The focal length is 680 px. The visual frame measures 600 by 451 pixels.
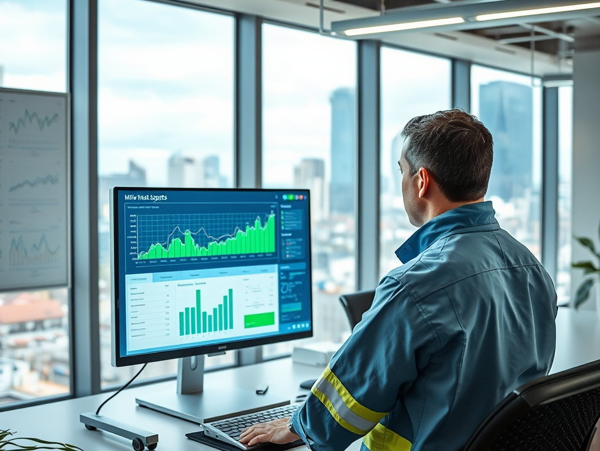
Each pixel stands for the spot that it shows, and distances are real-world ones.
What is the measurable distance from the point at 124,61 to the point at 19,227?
113 centimetres

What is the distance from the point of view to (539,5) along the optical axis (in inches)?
107

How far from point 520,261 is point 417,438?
0.43 m

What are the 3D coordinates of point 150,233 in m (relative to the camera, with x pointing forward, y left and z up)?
(1.82, 0.40, -0.02)

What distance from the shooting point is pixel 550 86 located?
5.59 m

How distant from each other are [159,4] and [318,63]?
1.28 m

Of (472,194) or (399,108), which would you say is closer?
(472,194)

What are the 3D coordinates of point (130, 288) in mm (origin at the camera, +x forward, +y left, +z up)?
(1776, 441, -165)

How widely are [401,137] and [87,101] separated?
2269mm

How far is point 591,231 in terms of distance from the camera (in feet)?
18.7

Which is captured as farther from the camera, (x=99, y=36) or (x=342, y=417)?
(x=99, y=36)

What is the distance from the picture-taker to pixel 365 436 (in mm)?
1445

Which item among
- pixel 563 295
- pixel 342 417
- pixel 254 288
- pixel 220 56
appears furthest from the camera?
pixel 563 295

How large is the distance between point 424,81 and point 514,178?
1.69 metres

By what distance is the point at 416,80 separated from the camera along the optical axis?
5.50 m

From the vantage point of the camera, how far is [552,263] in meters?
7.17

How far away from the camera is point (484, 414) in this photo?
1304mm

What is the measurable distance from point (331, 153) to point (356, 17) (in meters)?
0.95

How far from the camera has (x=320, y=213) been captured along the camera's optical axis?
477cm

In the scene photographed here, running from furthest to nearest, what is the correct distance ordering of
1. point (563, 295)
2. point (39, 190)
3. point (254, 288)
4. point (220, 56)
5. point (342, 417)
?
point (563, 295) > point (220, 56) > point (39, 190) > point (254, 288) > point (342, 417)

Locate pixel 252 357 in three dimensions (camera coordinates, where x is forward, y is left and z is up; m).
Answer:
(4.20, 0.30, -0.81)

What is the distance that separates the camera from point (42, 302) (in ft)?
11.1
